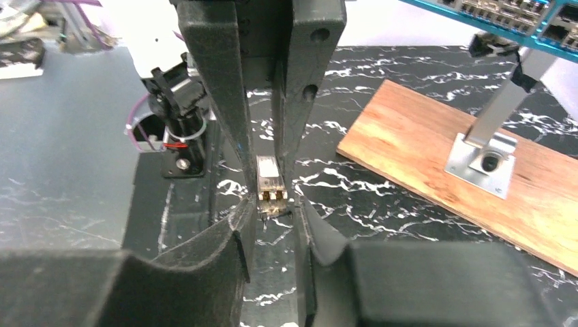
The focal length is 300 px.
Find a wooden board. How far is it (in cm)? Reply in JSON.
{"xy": [398, 141], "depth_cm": 52.2}
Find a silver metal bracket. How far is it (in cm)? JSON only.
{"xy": [482, 166], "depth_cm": 45.8}
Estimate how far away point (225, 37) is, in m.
0.112
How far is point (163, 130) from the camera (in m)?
0.531
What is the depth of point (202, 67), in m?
0.122
